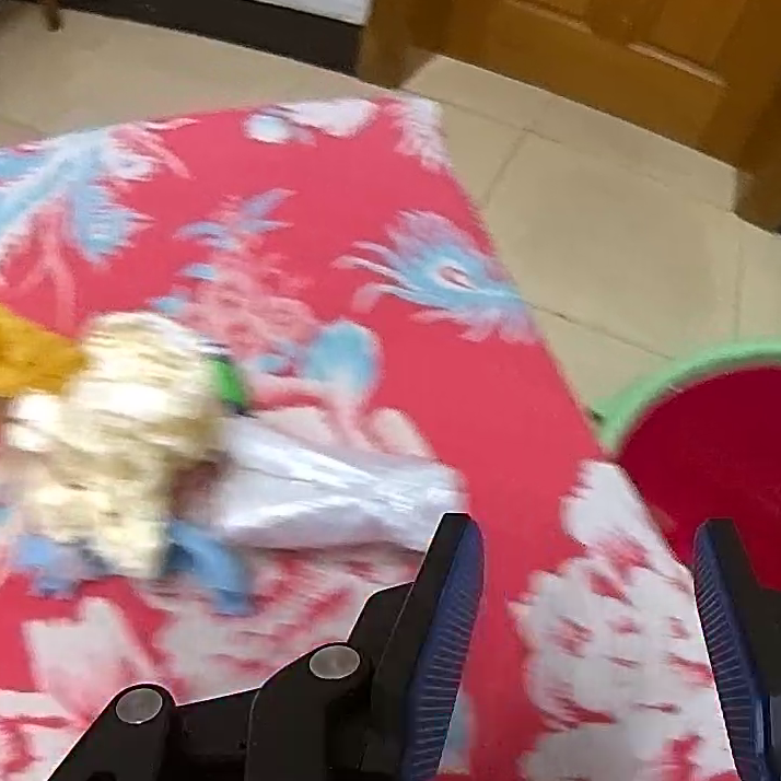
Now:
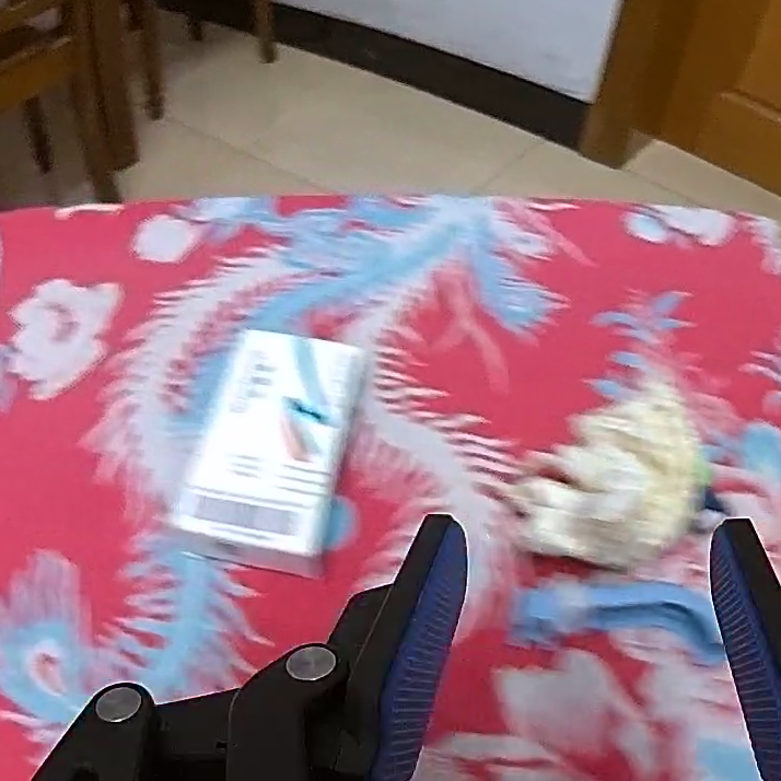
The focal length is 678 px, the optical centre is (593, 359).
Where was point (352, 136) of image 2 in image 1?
[130, 92]
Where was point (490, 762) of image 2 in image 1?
[21, 721]
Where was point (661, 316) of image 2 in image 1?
[253, 219]
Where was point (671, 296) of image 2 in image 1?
[270, 197]
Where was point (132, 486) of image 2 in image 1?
out of view
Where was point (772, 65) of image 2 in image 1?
out of view
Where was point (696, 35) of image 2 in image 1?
out of view
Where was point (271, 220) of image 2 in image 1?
out of view
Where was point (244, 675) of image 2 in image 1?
out of view
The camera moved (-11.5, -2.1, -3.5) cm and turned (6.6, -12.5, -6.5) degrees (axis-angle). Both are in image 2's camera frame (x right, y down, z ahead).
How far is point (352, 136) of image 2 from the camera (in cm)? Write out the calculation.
Same point in image 1: (130, 92)
Lens distortion: too large to triangulate
Depth by eye ~ 138.1 cm
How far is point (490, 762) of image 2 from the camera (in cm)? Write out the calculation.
Same point in image 1: (21, 721)
Lens distortion: too large to triangulate
Depth by eye ~ 17.5 cm
